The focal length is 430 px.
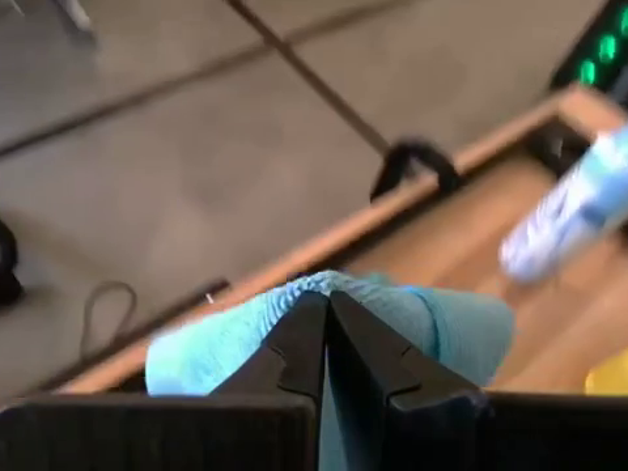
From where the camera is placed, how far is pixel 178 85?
1798 millimetres

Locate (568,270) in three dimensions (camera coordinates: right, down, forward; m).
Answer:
(0.285, 0.039, 0.489)

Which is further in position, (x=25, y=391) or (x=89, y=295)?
(x=89, y=295)

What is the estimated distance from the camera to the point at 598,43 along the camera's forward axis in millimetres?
1749

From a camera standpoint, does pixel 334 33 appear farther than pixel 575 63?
Yes

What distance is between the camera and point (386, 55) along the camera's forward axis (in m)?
2.06

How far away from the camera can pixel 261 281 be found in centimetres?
42.7

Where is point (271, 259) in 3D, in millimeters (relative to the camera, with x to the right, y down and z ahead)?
(-144, 81, 1404)

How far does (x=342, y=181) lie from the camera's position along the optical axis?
5.307 ft

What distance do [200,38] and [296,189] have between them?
3.225 feet

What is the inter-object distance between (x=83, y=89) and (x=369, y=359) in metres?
2.03

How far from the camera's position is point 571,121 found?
0.60m

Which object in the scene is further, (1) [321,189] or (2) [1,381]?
(1) [321,189]

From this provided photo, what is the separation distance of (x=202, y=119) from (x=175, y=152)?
19.8cm

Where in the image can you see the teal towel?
(232, 340)

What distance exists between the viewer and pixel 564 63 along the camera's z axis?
1930 millimetres

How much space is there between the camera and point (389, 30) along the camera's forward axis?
7.122ft

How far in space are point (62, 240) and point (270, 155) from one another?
797mm
